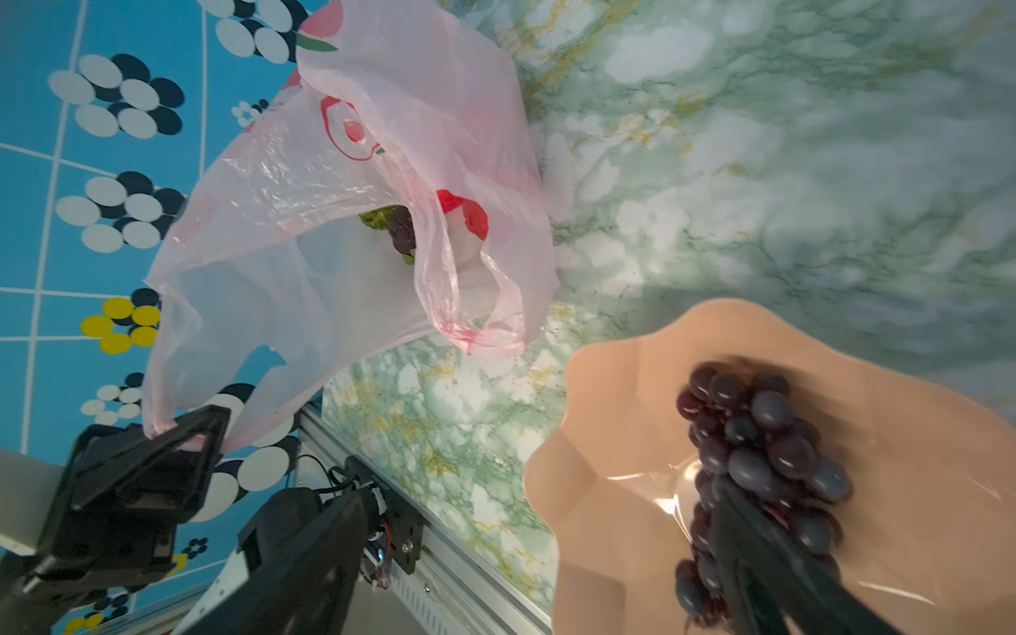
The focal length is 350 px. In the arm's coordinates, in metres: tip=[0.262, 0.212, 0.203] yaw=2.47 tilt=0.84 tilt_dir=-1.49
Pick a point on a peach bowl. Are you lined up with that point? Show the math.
Peach bowl: pixel (926, 451)
Spot straight below the gripper: (686, 417)
Error right in the picture ~ 0.101 m
Error up in the picture ~ -0.002 m
Picture right, in the arm's axes = (cos(yaw), sin(yaw)) = (cos(2.47), sin(2.47)) = (-0.783, 0.622)
Picture up, in the arm's axes = (-sin(yaw), cos(yaw)) = (-0.622, -0.783)
Move = error right * picture right + error up * picture up = 0.101 * (-0.783, 0.622) + (-0.002) * (-0.622, -0.783) = (-0.078, 0.064) m
Goal = tip + move = (0.262, 0.212) + (-0.078, 0.064) = (0.184, 0.276) m
Length of the move = sqrt((-0.078)**2 + 0.064**2) = 0.101 m
Lined up (within 0.02 m)? 0.101 >= 0.02, so no
